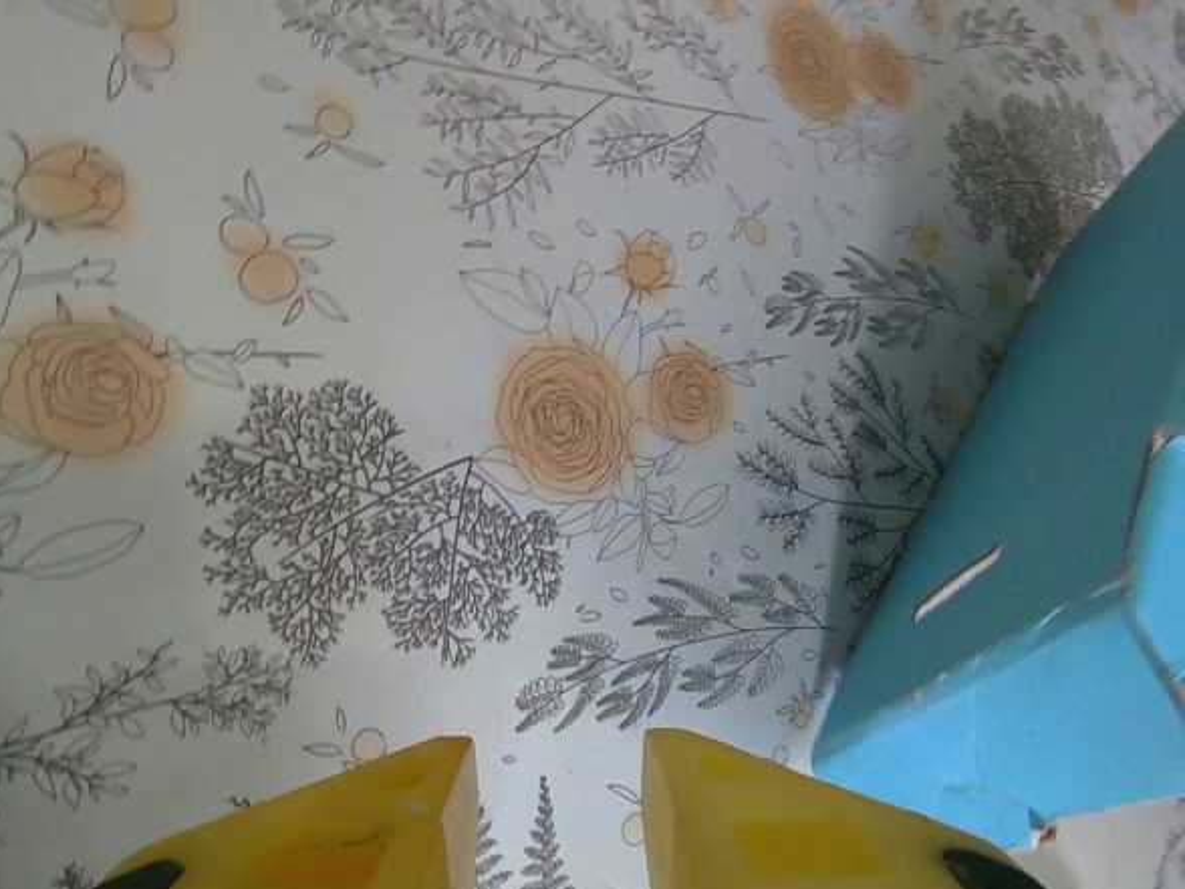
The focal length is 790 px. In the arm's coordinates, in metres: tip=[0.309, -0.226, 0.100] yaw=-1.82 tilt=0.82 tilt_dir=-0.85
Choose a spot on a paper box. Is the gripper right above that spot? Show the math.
Paper box: pixel (1012, 694)
Spot straight below the gripper: (351, 718)
Error right in the image: about 0.096 m
Error up in the image: about 0.005 m
Image right, in the arm's axes = (cos(yaw), sin(yaw)) = (cos(-1.82), sin(-1.82)) = (-0.247, -0.969)
Image up, in the arm's axes = (-sin(yaw), cos(yaw)) = (0.969, -0.247)
Move = error right * image right + error up * image up = 0.096 * (-0.247, -0.969) + 0.005 * (0.969, -0.247) = (-0.019, -0.094) m
New position = tip + move = (0.309, -0.226) + (-0.019, -0.094) = (0.290, -0.320) m
Distance to move = sqrt((-0.019)^2 + (-0.094)^2) = 0.096 m
Lined up (within 0.02 m)? 0.096 >= 0.02, so no
